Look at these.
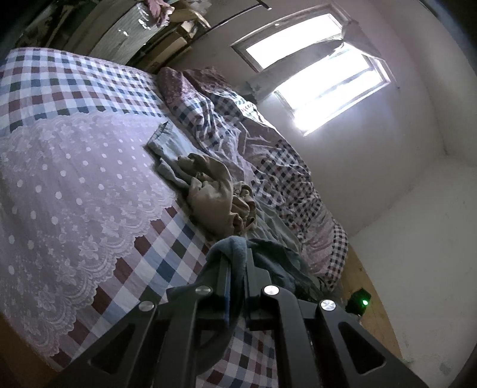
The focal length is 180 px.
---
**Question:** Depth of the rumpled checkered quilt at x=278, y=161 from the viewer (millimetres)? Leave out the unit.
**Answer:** 959

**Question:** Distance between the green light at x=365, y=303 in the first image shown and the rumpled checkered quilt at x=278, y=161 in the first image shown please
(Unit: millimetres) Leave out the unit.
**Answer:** 825

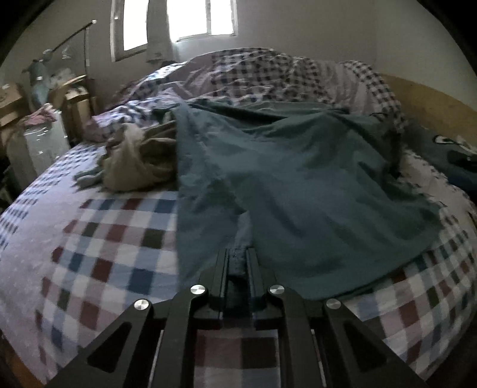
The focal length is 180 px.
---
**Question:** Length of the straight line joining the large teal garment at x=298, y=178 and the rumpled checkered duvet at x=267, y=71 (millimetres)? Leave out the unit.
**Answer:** 756

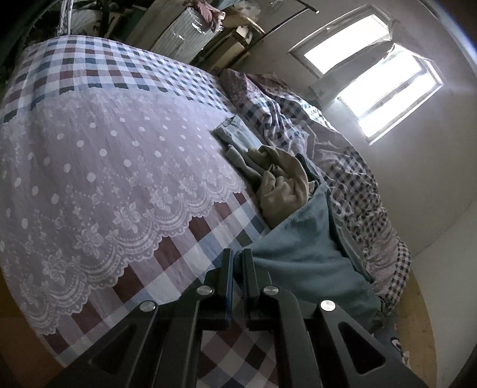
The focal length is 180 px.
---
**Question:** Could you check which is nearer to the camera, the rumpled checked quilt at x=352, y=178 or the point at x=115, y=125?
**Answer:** point at x=115, y=125

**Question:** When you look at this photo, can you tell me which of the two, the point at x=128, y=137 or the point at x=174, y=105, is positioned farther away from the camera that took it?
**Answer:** point at x=174, y=105

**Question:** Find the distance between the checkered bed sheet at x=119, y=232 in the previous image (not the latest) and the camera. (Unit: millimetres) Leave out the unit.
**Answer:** 178

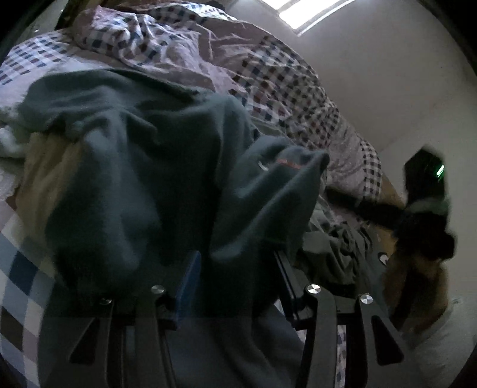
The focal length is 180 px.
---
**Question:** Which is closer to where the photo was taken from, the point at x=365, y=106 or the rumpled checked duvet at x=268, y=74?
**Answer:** rumpled checked duvet at x=268, y=74

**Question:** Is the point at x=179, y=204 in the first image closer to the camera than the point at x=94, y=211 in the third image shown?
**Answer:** no

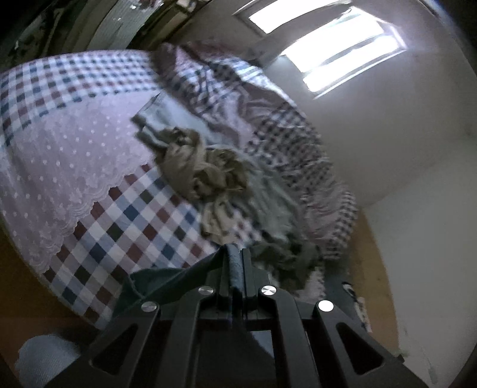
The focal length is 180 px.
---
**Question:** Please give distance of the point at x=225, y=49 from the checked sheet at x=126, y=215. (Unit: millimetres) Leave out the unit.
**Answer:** 1173

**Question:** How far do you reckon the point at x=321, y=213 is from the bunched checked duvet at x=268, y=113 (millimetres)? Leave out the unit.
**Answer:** 662

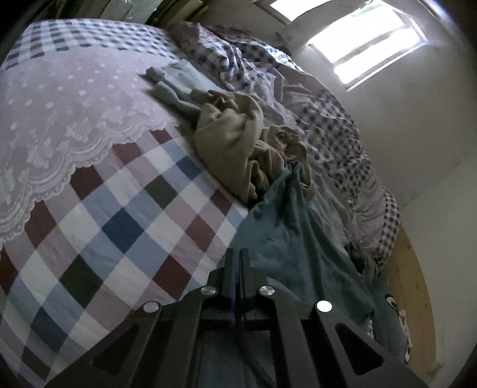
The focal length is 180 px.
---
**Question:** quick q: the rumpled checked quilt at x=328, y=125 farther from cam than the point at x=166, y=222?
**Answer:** yes

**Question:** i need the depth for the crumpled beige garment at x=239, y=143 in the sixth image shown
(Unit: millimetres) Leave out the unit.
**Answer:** 204

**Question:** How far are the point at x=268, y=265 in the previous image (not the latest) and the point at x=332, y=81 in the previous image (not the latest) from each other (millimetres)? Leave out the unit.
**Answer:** 1454

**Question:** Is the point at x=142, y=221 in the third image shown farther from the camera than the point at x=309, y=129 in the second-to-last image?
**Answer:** no

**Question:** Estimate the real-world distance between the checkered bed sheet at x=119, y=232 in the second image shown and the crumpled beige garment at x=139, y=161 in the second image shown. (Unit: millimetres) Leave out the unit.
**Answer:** 103

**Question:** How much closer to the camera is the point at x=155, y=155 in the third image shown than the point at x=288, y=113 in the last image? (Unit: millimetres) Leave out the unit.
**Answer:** 423

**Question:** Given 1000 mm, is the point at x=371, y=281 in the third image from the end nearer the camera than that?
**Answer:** yes

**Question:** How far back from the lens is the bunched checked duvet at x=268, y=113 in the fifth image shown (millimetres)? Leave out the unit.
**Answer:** 867

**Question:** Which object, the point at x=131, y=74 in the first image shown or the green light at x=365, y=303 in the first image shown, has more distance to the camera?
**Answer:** point at x=131, y=74 in the first image shown

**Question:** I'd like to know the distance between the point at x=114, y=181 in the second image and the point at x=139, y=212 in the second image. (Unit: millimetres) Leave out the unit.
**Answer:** 82

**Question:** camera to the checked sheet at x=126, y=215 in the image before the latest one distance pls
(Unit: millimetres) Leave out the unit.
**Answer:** 288

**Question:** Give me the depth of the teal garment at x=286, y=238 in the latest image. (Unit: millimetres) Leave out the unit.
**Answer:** 226

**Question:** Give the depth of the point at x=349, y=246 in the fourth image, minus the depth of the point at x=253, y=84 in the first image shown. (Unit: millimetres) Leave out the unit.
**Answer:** -677

